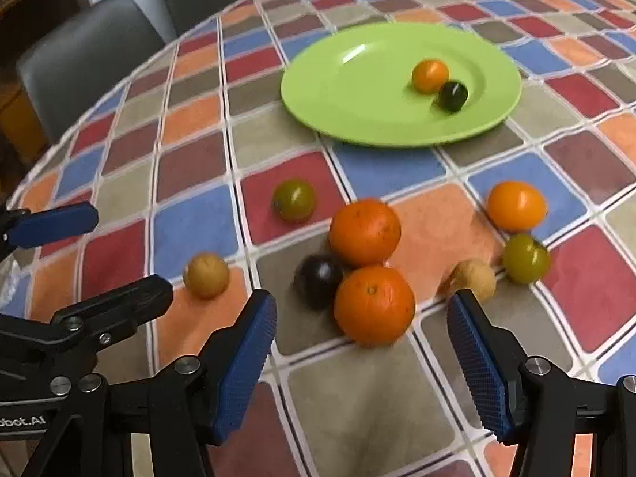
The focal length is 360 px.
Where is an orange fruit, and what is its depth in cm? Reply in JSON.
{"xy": [374, 303], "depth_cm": 15.7}
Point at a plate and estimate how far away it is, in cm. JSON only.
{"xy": [348, 87], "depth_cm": 31.8}
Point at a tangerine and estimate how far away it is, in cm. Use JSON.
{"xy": [518, 207], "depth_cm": 19.3}
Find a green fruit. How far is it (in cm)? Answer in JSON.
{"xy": [527, 259], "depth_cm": 17.3}
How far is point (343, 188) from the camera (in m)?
0.245
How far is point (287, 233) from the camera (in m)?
0.224
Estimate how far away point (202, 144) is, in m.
0.297
